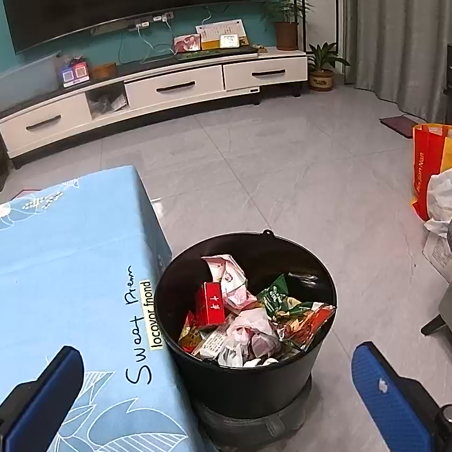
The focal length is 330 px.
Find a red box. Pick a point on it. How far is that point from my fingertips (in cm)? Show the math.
Where the fingertips would meet: at (223, 345), depth ≈ 12.9 cm
Red box: at (208, 299), depth ≈ 42.2 cm
Forward = object depth - fingertip depth = 42.2 - 12.9 = 29.3 cm
Right of the fingertips ≈ -1.6 cm
Down from the fingertips ≈ 2.0 cm
Straight-line distance = √(forward² + right² + down²) = √(29.3² + (-1.6)² + 2.0²) = 29.4 cm
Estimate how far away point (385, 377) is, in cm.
8.5
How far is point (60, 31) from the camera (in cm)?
147.4
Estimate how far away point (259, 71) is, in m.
1.827
